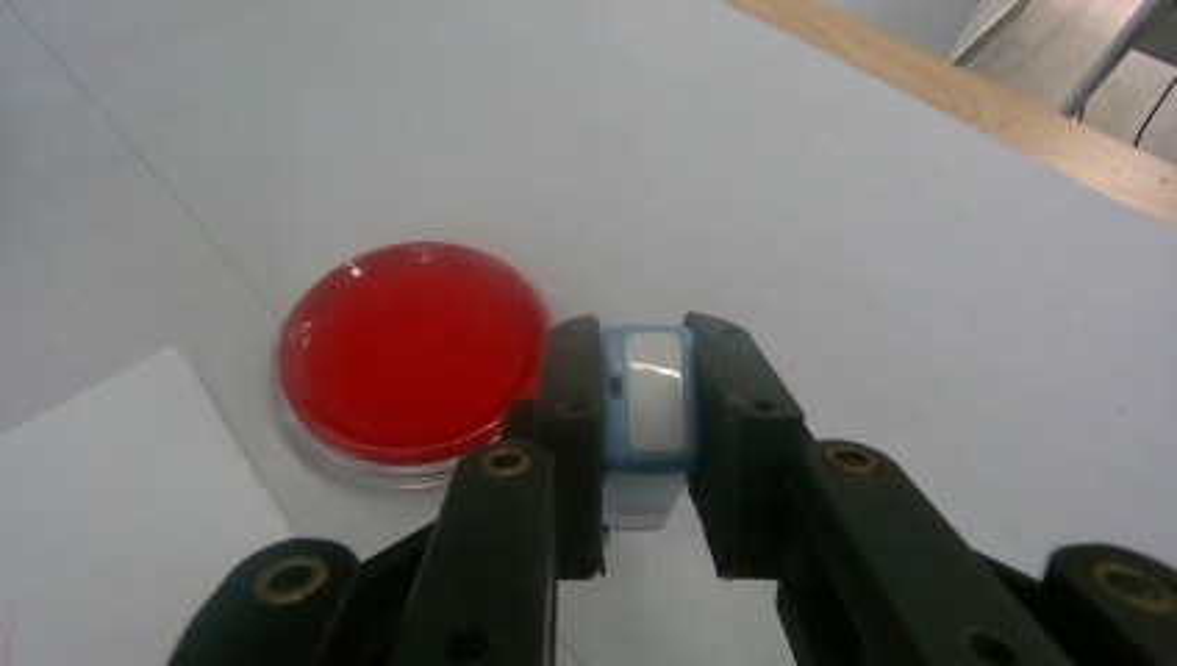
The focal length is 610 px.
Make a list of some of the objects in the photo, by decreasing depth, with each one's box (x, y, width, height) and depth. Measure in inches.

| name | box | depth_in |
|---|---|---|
| red petri dish | [278, 241, 269, 231] | 6.8 |
| white paper sheet | [0, 350, 291, 316] | 6.0 |

